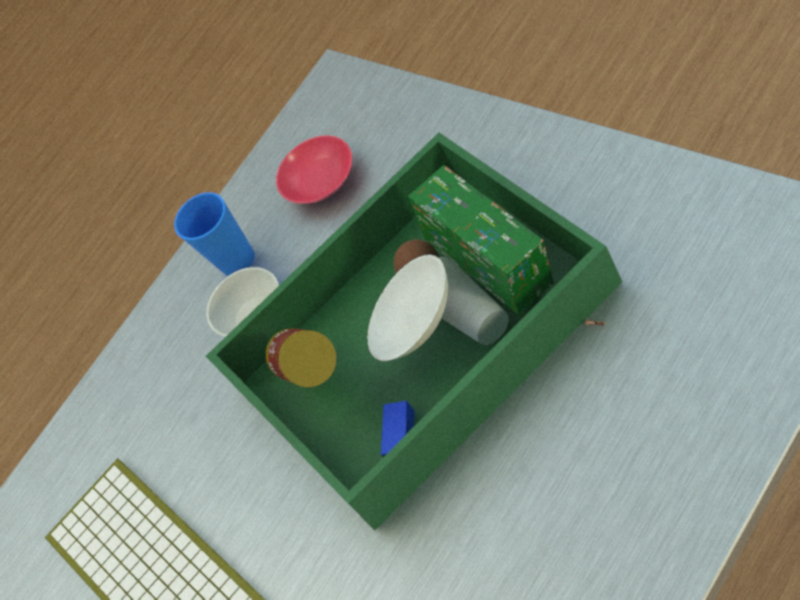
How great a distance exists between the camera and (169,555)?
1.551 m

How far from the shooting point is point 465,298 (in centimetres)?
153.0

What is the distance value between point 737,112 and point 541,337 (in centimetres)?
113.5

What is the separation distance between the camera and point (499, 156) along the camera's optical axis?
5.603 feet

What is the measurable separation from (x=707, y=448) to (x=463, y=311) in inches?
12.43

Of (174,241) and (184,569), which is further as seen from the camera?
(174,241)

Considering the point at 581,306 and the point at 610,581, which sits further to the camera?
the point at 581,306

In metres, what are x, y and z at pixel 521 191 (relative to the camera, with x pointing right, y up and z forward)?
(0.142, 0.127, 1.565)

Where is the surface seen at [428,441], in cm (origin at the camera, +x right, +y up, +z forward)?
(3.1, -15.5, 146.0)

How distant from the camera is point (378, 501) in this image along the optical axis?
1460 millimetres

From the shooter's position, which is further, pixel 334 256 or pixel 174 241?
pixel 174 241

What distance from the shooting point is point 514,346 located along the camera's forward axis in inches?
57.81

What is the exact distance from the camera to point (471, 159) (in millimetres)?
1621

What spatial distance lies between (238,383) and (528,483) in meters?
0.367

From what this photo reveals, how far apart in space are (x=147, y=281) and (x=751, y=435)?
1.689 meters

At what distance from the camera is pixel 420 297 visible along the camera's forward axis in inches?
61.38

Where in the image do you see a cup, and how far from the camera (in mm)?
(471, 307), 1521 mm

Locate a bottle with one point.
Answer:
(301, 357)

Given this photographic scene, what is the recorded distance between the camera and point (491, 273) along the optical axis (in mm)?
1497
